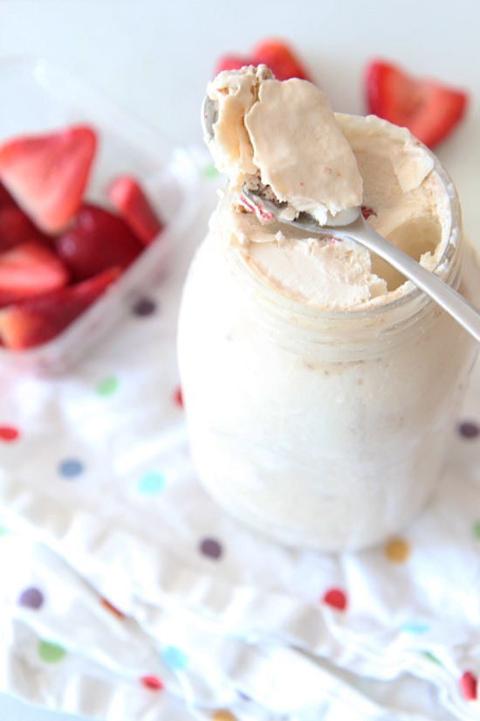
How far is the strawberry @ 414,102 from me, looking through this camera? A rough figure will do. 61 centimeters
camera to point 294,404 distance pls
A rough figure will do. 43 centimeters
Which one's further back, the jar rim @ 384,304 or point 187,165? point 187,165
